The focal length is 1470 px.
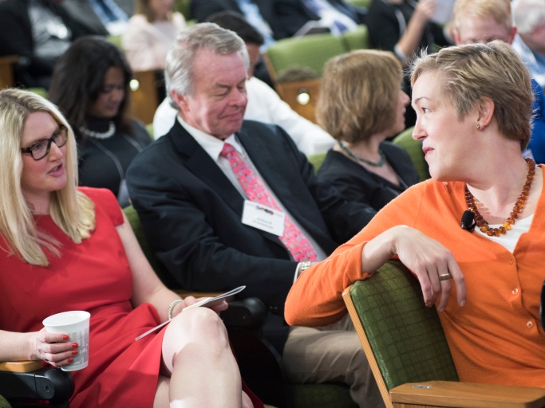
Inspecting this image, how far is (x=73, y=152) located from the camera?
4686mm

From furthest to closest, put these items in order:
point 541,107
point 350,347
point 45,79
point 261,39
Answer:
point 45,79
point 261,39
point 541,107
point 350,347

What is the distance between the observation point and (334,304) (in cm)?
355

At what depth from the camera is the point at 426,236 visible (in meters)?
3.45

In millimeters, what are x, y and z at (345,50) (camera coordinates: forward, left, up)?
(11857, -585, 1237)

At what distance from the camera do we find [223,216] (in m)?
5.13

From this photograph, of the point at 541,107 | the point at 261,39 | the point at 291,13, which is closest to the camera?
the point at 541,107

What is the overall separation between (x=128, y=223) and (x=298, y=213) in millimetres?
837

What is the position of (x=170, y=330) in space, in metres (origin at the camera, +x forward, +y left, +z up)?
(4.06, 0.28, -0.35)

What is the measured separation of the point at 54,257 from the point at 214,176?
3.33 feet

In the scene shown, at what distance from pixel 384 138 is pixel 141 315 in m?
2.09

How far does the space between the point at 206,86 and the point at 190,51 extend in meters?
0.17

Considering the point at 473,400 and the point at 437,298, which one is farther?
the point at 437,298

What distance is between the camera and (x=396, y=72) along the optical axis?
623 centimetres

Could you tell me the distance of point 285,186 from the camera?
568 centimetres

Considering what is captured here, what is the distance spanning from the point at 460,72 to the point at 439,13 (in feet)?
26.4

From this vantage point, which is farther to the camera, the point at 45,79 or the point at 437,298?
the point at 45,79

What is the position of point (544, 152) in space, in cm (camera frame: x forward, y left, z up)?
(646, -119, 23)

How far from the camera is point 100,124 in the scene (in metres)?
7.66

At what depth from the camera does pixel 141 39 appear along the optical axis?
10.9 meters

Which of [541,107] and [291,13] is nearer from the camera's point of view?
[541,107]

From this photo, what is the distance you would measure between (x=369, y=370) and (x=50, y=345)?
1149 mm

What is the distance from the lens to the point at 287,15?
47.2ft
